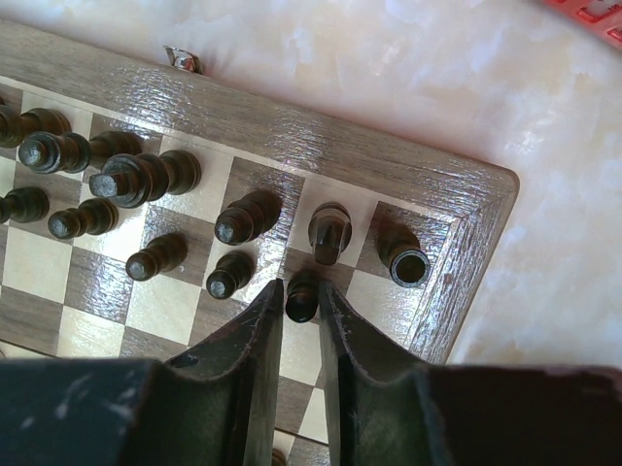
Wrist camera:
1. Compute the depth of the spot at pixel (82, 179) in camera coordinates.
Estimated at 16.2cm.
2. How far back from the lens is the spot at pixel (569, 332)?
Maybe 18.5cm.
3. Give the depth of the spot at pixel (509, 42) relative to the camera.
Depth: 15.9cm.
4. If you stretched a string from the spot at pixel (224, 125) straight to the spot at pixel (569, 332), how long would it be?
roughly 18.8cm
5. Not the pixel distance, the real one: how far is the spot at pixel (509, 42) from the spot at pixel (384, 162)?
approx 7.7cm
